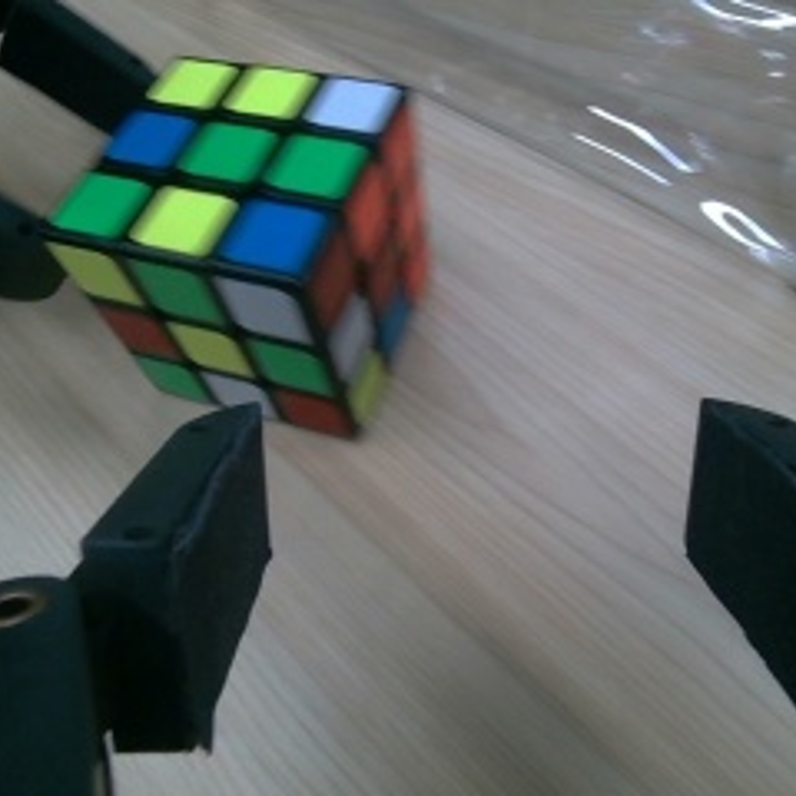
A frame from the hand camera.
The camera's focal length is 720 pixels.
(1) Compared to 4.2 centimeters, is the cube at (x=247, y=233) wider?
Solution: Yes
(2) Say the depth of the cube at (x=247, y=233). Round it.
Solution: 13 centimeters
